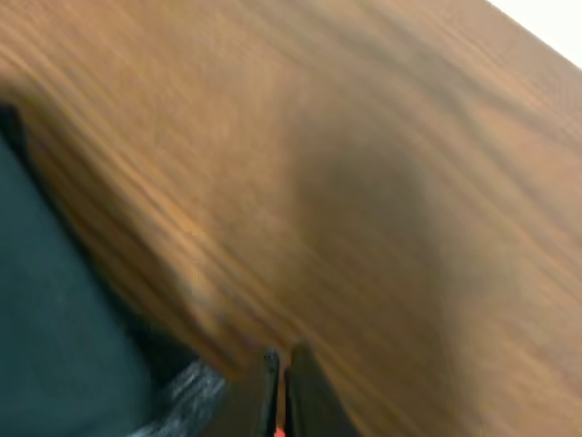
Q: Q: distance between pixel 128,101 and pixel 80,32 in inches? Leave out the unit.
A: 2
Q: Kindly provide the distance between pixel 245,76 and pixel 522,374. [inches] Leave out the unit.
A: 8
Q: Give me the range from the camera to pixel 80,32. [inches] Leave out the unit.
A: 9
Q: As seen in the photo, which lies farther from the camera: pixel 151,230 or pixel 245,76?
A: pixel 245,76
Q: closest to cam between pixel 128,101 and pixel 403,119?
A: pixel 128,101
